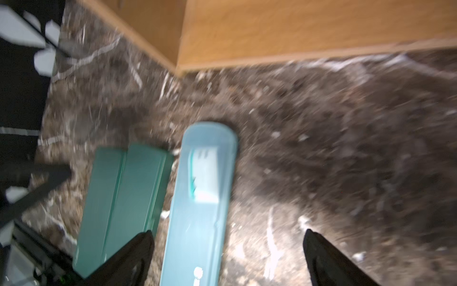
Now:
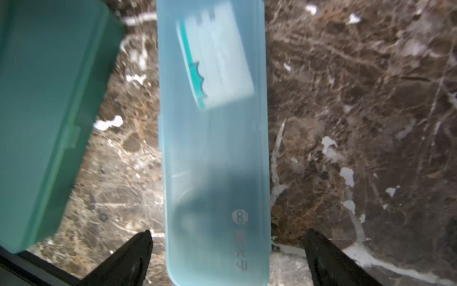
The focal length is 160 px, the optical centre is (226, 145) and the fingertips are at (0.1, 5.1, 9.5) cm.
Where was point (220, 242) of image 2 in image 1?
out of view
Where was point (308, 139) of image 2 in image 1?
[290, 218]
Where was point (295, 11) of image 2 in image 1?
[266, 137]
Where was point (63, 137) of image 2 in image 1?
[147, 227]
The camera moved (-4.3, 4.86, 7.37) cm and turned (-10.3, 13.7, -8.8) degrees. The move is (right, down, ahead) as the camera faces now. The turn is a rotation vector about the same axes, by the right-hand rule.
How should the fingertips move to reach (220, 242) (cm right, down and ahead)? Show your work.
Match in image 1: out of view, so can't triangulate
Depth by eye ≈ 10.0 cm
Right of the camera ≈ -0.4 cm
Down from the camera ≈ 5.7 cm
Offset = (right, down, depth) − fingertips = (-0.4, 5.7, 10.0) − (0.1, 5.1, 9.5) = (-0.5, 0.6, 0.5) cm
Would closing now pinch that exact spot? yes
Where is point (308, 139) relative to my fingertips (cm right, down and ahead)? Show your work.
Match in image 1: (290, 218)
Lens distortion: small
Corrected for the turn = (290, 218) rotated by (10.3, -13.7, 8.8) degrees = (238, 188)
Parallax in x = 238 − 308 = -70 px
Pixels from centre = 238 − 226 = 12 px
Depth = (focal length × move right − pixels from centre × move ahead) / parallax = (160 × (-4.3) − 12 × 7.37) / (-70) = (-688 − 88.44) / (-70) = -776.44 / (-70) = 11.1 cm
Right of the camera = (x − centre x) × depth / focal length = (308 − 226) × 11.1 / 160 = 5.7 cm
Down from the camera = (y − centre y) × depth / focal length = (139 − 145) × 11.1 / 160 = -0.4 cm
Offset = (right, down, depth) − fingertips = (5.7, -0.4, 11.1) − (0.1, 5.1, 9.5) = (5.6, -5.5, 1.6) cm
Would closing now pinch that exact spot? no
